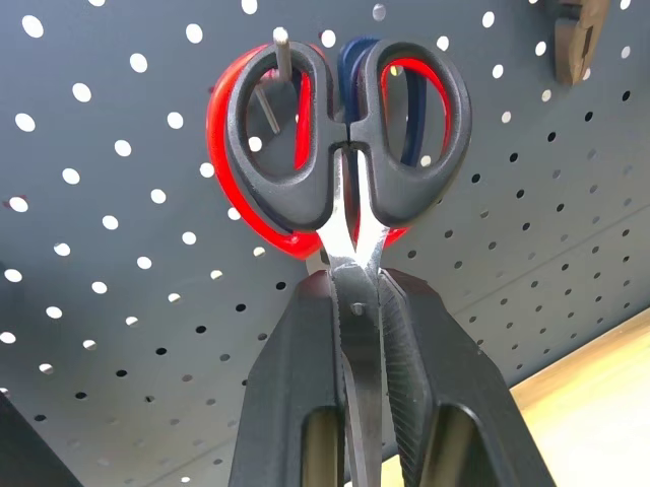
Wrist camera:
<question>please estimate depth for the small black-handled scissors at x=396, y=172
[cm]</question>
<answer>About 9.8 centimeters</answer>
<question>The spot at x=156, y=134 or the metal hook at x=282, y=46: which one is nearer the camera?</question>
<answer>The metal hook at x=282, y=46</answer>
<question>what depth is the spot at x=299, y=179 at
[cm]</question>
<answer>About 9.7 centimeters</answer>
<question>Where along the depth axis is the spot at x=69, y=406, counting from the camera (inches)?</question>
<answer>About 8.1 inches</answer>
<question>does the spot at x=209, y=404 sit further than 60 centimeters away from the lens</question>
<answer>Nope</answer>
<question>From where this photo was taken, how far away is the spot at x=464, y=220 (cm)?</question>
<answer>About 22.1 centimeters</answer>
